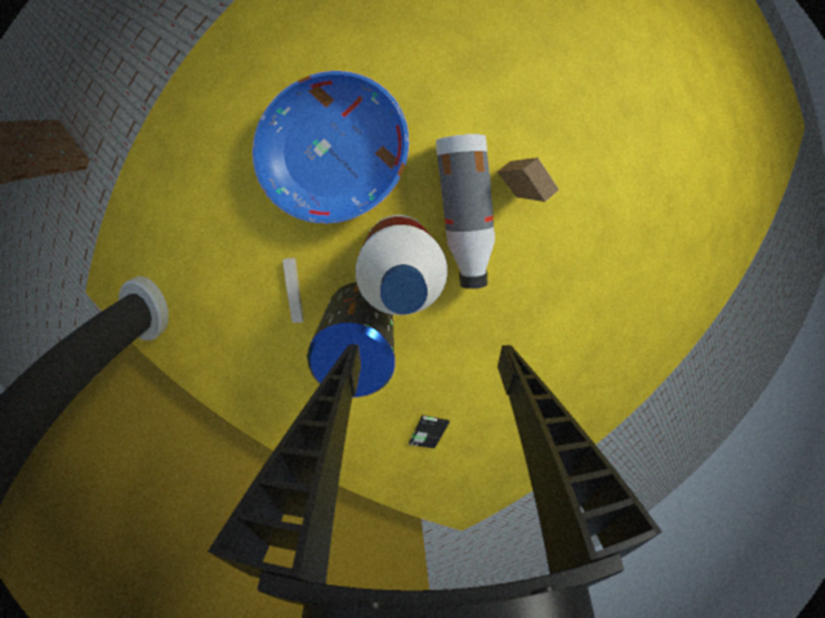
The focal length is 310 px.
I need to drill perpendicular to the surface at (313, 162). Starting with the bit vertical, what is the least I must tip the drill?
0°.
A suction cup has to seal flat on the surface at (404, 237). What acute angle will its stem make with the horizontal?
38°.
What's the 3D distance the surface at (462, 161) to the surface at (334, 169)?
12.6 centimetres.
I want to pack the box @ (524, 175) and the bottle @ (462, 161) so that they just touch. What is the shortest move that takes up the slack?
1.7 centimetres.
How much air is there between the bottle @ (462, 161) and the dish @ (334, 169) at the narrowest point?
2.6 centimetres.
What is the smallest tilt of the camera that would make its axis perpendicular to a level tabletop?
24°.
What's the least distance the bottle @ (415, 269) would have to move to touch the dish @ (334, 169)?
1.6 centimetres.
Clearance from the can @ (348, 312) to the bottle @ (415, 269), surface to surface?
1.3 centimetres.
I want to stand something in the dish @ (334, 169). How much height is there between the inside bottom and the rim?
2.6 centimetres.
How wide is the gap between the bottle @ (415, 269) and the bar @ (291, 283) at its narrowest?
7.8 centimetres.
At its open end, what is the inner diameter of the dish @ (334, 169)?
14.2 centimetres.
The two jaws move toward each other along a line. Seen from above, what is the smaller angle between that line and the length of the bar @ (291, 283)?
89°.
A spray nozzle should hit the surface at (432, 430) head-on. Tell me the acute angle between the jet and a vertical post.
0°.
